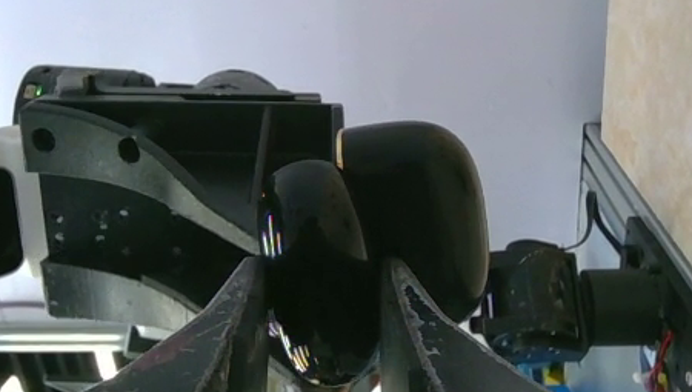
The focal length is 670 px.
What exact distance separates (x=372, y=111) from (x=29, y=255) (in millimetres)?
600

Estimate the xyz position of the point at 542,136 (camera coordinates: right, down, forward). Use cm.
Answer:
(23.8, -7.3, 80.4)

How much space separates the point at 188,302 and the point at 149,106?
0.209ft

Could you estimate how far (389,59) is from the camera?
0.779 m

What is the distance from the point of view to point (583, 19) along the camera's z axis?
0.737 meters

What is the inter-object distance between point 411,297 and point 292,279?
3.9cm

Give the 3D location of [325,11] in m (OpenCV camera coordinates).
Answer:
(-0.024, -0.213, 0.761)

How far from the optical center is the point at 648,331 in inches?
20.44

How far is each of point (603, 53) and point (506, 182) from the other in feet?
0.627

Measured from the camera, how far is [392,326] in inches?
4.33

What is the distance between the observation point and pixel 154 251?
0.734 feet

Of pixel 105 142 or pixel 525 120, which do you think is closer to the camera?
pixel 105 142

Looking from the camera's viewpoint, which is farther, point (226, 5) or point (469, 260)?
point (226, 5)

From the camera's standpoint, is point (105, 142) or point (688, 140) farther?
point (688, 140)

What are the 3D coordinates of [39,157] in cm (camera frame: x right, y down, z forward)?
(-9.6, -1.2, 20.7)

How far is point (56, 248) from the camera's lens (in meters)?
0.225

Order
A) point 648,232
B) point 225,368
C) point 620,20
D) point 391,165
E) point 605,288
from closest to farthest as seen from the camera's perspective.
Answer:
1. point 225,368
2. point 391,165
3. point 605,288
4. point 648,232
5. point 620,20

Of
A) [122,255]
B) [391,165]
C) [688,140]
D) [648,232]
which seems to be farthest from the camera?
[648,232]

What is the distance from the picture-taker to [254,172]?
19.0 centimetres

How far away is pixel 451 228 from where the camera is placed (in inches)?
6.31

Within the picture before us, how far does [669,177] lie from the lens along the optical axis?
528mm

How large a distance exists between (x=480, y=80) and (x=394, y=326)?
2.313 ft

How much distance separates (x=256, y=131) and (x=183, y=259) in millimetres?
50
